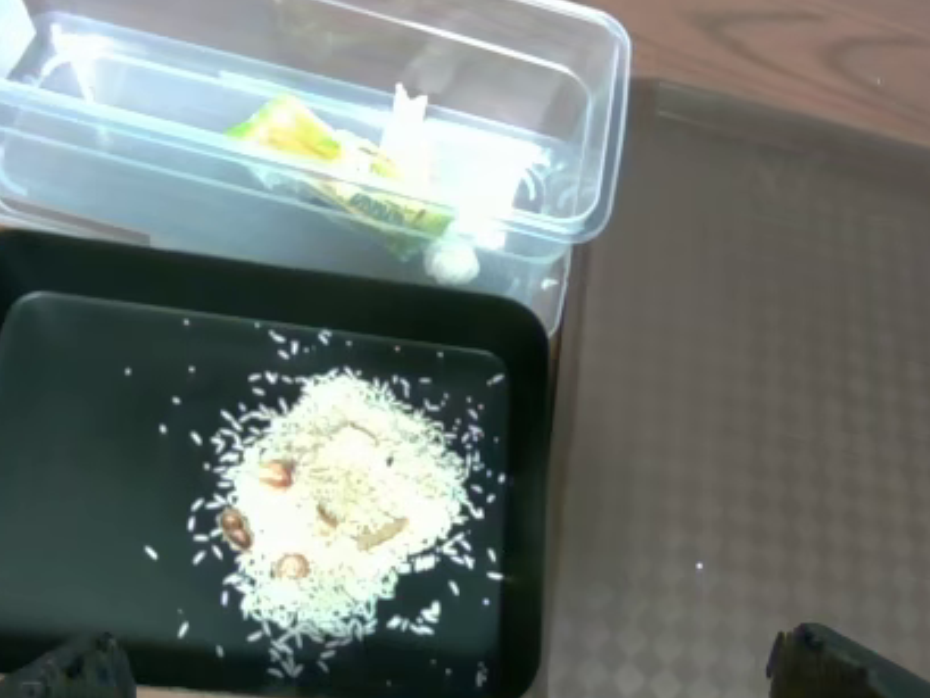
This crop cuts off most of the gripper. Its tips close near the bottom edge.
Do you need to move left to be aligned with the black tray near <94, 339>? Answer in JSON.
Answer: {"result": true}
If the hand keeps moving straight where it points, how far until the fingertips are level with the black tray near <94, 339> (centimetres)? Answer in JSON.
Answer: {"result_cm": 26.3}
